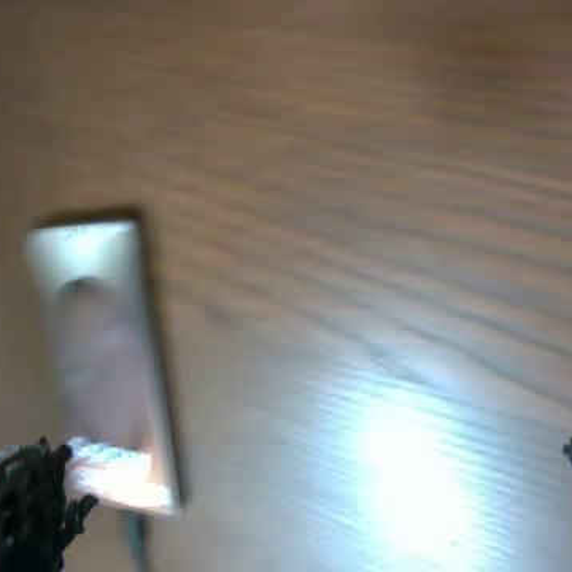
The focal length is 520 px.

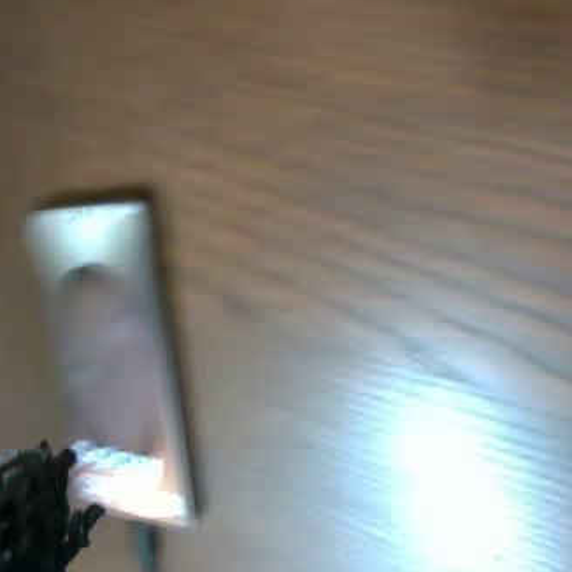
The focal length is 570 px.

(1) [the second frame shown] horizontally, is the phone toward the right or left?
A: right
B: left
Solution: B
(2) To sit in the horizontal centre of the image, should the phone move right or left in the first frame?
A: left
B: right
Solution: B
